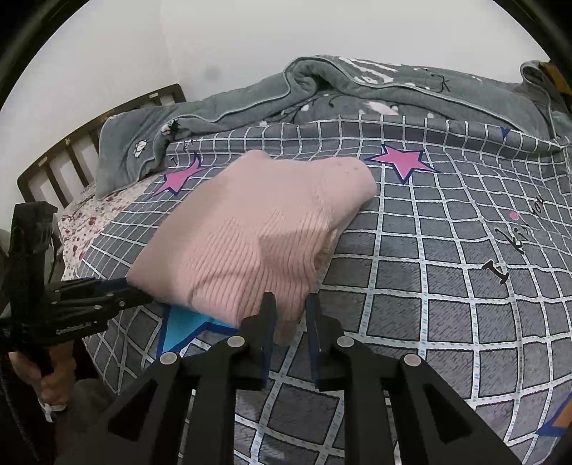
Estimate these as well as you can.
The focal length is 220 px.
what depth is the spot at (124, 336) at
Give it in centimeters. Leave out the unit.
17.2
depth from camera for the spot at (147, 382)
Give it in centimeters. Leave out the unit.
5.0
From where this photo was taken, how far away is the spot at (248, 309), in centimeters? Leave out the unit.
12.9
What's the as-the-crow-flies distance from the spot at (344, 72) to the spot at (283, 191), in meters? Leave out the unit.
0.385
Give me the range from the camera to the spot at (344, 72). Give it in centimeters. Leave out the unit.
36.4
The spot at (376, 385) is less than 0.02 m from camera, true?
no
